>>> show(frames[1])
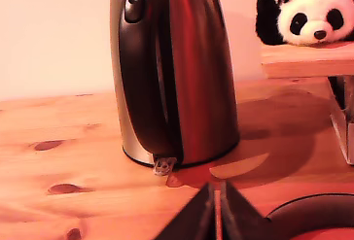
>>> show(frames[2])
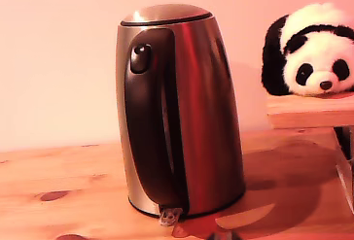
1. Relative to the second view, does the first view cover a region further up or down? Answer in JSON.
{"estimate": "down"}
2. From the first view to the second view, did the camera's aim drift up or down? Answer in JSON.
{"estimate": "up"}
